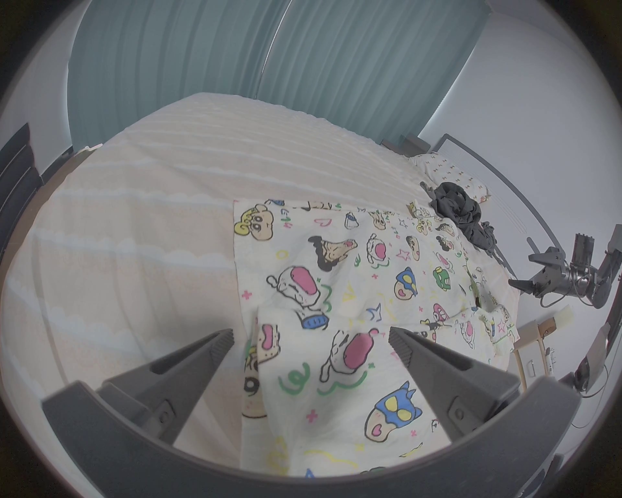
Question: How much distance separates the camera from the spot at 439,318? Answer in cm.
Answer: 18.7 centimeters

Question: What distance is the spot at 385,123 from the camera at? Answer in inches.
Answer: 50.4 inches

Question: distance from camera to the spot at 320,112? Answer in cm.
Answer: 110.4 centimeters

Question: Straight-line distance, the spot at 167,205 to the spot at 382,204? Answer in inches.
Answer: 14.6 inches

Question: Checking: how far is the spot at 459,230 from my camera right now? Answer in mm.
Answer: 547 millimeters

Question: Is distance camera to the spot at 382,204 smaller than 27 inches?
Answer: yes

